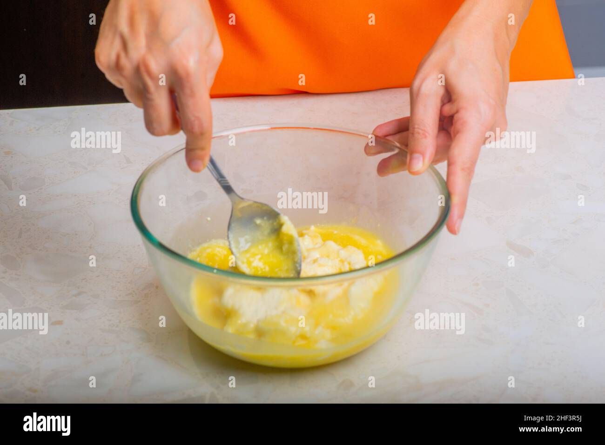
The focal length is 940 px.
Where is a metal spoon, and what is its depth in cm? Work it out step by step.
Position in the image: (250, 219)
Endpoints: (171, 96), (292, 277)
Apparent size = √((292 − 171)² + (277 − 96)²) = 218 px
Physical size ≈ 15.2 cm
Distance from the camera = focal length × physical size / apparent size = 940 × 15.2 / 218 = 65.5 cm
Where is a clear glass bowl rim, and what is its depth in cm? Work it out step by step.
Position in the image: (285, 280)
Endpoints: (130, 208), (445, 220)
Apparent size = √((445 − 130)² + (220 − 208)²) = 315 px
Physical size ≈ 19.2 cm
Distance from the camera = focal length × physical size / apparent size = 940 × 19.2 / 315 = 57.3 cm
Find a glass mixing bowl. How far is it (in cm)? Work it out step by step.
Position in the image: (261, 179)
Endpoints: (135, 223), (445, 218)
Apparent size = √((445 − 135)² + (223 − 218)²) = 310 px
Physical size ≈ 22.3 cm
Distance from the camera = focal length × physical size / apparent size = 940 × 22.3 / 310 = 67.6 cm
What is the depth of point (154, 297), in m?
0.672
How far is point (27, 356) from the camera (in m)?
0.624
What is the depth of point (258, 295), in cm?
57.2
